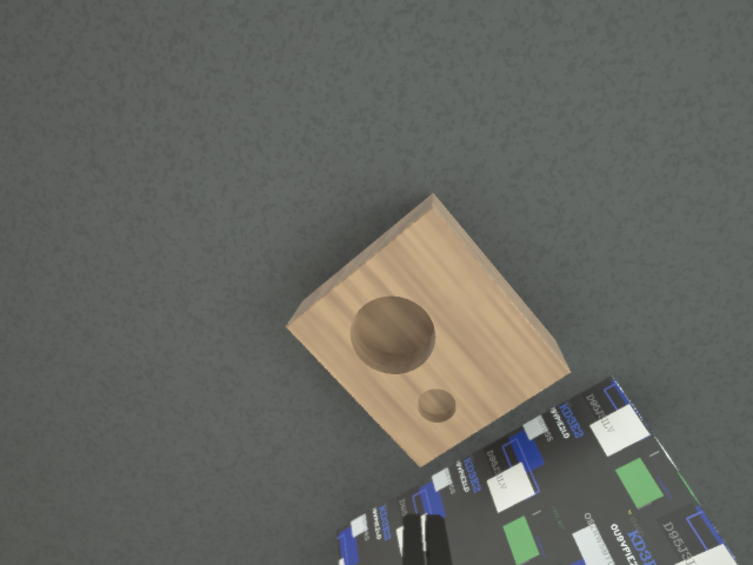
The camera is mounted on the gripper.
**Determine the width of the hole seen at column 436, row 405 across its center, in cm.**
1.5

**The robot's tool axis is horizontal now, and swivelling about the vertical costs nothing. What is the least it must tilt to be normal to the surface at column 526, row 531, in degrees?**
25

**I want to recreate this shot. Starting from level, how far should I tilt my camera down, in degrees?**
70

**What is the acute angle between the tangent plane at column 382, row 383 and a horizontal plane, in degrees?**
0

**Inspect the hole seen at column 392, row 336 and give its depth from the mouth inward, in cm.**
1.7

